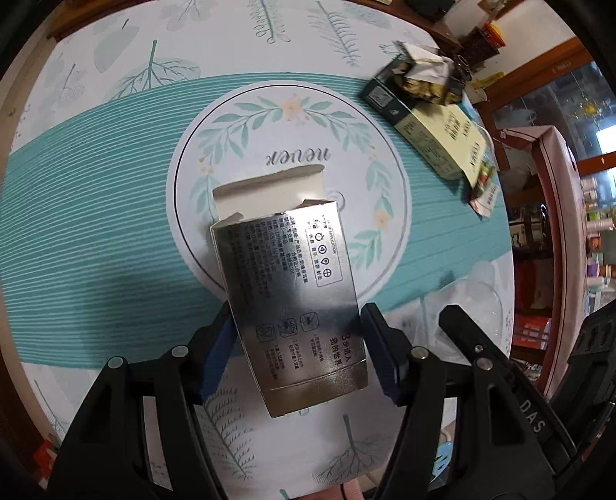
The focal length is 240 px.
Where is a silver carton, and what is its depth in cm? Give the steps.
Pixel: (289, 296)
Endpoints: (235, 321), (355, 294)
Size in pixels = √((355 − 235)² + (321 − 294)²) = 123 px
Physical size ≈ 5.8 cm
Distance = focal length × physical size / size in pixels = 240 × 5.8 / 123 = 11.3 cm
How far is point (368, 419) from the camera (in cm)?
17.5
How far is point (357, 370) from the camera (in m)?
0.11
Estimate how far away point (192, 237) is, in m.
0.15
